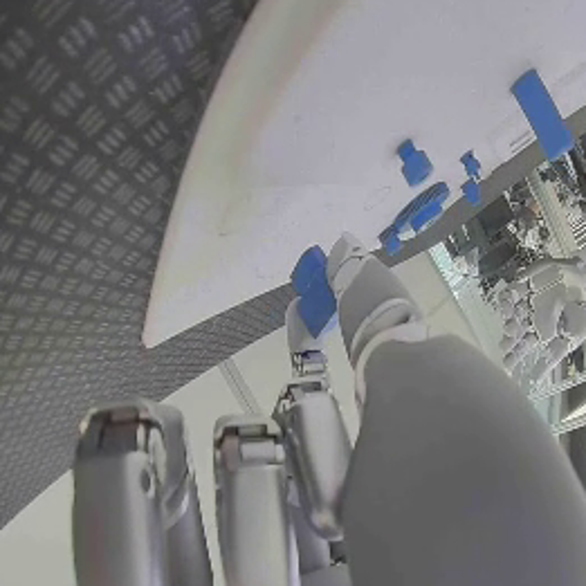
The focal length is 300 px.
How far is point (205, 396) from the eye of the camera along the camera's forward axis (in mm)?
818

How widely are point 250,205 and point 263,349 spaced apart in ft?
2.80

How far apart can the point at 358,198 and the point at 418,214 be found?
10.6 cm

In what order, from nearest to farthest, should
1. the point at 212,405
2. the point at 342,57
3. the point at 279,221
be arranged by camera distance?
the point at 342,57
the point at 279,221
the point at 212,405

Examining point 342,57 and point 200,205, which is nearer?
point 342,57

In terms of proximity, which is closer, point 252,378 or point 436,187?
point 436,187

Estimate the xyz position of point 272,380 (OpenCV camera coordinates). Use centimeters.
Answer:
(-6.7, 21.6, 94.8)

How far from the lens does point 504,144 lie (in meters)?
0.23

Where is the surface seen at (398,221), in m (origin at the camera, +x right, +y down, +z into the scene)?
(0.097, -0.057, 0.278)

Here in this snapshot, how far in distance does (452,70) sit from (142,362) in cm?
20.7

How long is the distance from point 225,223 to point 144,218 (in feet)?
0.12

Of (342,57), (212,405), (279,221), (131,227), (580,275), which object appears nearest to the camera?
(342,57)

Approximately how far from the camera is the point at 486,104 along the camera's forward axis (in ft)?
0.41

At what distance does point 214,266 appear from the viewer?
15.5cm

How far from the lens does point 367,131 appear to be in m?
0.11

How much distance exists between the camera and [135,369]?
0.19m

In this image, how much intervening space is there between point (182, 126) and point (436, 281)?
143.1 centimetres

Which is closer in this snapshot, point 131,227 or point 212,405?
point 131,227

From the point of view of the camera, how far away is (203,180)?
0.325 feet

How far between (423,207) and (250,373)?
0.75 m

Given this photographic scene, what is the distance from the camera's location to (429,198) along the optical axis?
255 millimetres

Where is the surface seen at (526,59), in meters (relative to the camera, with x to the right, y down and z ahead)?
(0.092, -0.090, 0.096)

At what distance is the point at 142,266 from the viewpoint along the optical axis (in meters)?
0.12
